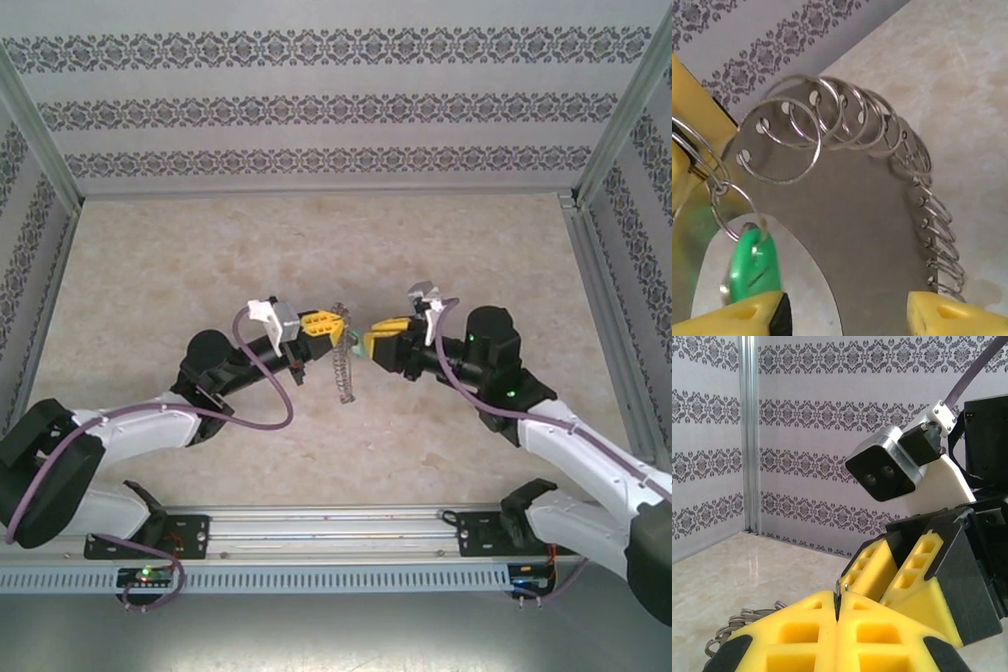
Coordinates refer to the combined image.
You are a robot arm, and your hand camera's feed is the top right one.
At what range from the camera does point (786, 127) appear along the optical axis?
11.8 cm

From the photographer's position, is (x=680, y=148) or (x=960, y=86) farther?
(x=960, y=86)

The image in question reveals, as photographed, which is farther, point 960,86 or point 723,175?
point 960,86

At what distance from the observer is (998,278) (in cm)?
31.9

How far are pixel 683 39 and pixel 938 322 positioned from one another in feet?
2.31

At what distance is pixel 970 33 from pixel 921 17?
14.6 cm

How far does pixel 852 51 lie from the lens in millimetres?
758

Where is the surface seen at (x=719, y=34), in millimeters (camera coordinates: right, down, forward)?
(-204, -226, 702)

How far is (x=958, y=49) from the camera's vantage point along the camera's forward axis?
22.90 inches

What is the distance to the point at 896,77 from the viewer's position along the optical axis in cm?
61.2

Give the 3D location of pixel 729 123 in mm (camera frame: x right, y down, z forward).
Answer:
(-33, -13, 126)

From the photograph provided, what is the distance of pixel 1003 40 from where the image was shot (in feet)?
1.79

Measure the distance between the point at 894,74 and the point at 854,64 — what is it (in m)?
0.12

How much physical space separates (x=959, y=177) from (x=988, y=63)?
195mm

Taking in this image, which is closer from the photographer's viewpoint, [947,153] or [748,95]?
[947,153]

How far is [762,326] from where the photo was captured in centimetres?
7.5

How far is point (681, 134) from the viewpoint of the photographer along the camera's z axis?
10.0 cm

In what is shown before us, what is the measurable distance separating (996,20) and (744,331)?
0.62 metres

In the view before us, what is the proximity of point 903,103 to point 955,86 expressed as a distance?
0.233 ft

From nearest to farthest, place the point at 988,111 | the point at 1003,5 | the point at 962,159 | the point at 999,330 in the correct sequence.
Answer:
the point at 999,330 < the point at 962,159 < the point at 988,111 < the point at 1003,5

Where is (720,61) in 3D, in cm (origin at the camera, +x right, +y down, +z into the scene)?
(-20.6, -18.4, 71.7)

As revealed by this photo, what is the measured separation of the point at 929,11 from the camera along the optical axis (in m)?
0.72

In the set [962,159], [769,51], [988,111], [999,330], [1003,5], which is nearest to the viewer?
[999,330]
